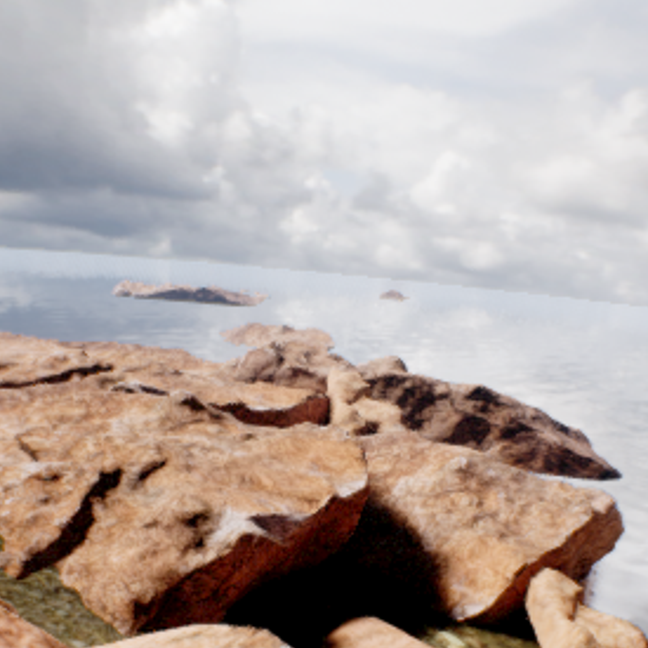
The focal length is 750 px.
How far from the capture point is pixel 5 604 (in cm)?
3087

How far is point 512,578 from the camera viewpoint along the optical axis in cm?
5427

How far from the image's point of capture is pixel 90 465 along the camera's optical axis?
1884 inches

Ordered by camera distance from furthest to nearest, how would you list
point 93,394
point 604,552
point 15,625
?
1. point 93,394
2. point 604,552
3. point 15,625

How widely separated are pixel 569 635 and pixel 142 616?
28.7m

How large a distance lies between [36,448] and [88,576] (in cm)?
1901

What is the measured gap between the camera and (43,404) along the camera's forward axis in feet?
216

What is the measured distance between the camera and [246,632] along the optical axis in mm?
26702

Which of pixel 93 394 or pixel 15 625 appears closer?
pixel 15 625

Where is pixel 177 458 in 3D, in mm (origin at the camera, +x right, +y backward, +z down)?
(-10207, -51242, 9691)

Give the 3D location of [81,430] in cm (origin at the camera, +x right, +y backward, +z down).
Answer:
(-2046, -6214, 936)

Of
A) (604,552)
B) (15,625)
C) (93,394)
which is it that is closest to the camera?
(15,625)

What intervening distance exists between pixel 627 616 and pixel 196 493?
1535 inches

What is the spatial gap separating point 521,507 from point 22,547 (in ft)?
144

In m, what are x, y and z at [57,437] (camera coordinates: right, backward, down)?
(-21.57, -59.58, 9.55)

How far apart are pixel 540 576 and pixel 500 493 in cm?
1340

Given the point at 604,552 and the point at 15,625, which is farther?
the point at 604,552

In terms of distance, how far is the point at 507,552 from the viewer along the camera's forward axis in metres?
56.8

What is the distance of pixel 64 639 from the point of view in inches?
1280

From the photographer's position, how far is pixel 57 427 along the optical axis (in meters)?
61.9

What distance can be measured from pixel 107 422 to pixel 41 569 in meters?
26.8

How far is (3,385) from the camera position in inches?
3054
